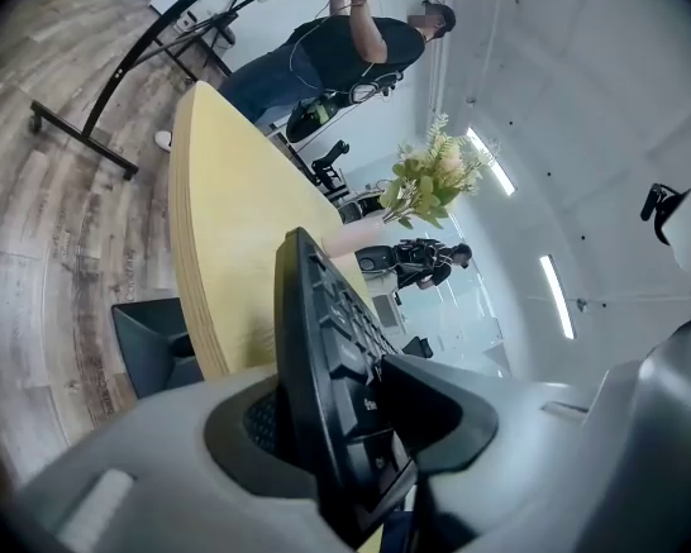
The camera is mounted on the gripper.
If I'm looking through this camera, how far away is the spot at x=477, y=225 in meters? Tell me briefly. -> Approximately 3.43 m.
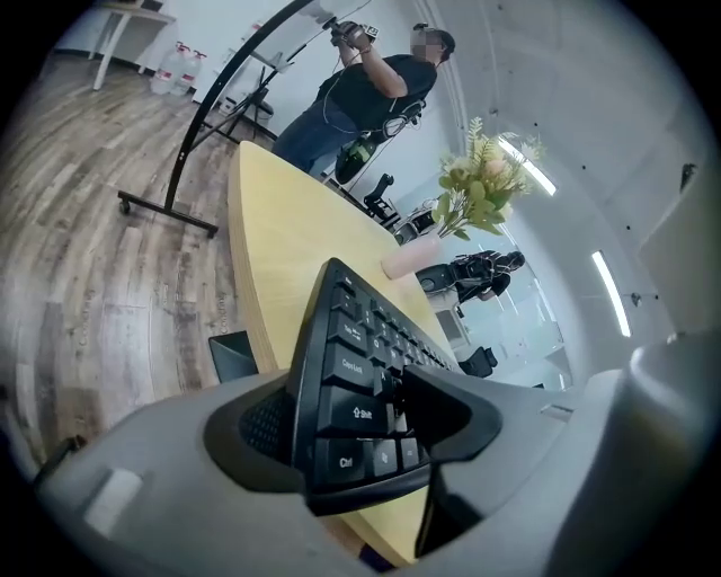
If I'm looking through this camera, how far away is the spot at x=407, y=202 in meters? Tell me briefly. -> Approximately 4.06 m.
